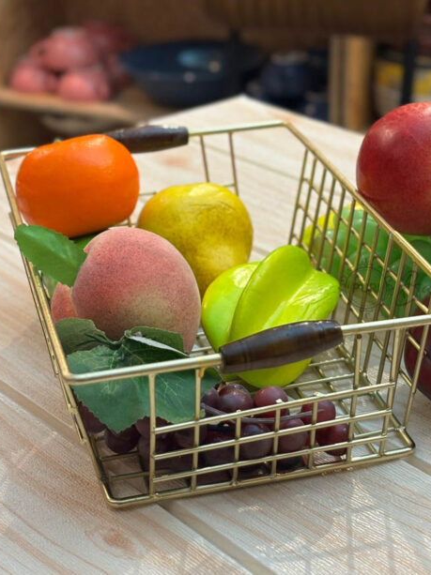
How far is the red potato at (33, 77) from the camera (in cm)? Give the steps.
Edges: (9, 81), (57, 81)
Physical span ~ 12.3 cm
Apparent span = 57 - 9 = 48 px
Focal length ~ 790 px
Distance = focal length * physical span / apparent span = 790 * 12.3 / 48 = 202.4 cm
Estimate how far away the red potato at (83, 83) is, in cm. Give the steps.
Edges: (56, 85), (110, 83)
Physical span ~ 13.4 cm
Apparent span = sqrt((110 - 56)**2 + (85 - 83)**2) = 54 px
Distance = focal length * physical span / apparent span = 790 * 13.4 / 54 = 196.0 cm
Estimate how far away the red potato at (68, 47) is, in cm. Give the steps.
Edges: (38, 50), (98, 50)
Physical span ~ 14.9 cm
Apparent span = 98 - 38 = 60 px
Distance = focal length * physical span / apparent span = 790 * 14.9 / 60 = 196.2 cm
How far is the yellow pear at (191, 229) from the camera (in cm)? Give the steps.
Edges: (166, 187), (238, 265)
Physical span ~ 8.3 cm
Apparent span = sqrt((238 - 166)**2 + (265 - 187)**2) = 106 px
Distance = focal length * physical span / apparent span = 790 * 8.3 / 106 = 61.9 cm
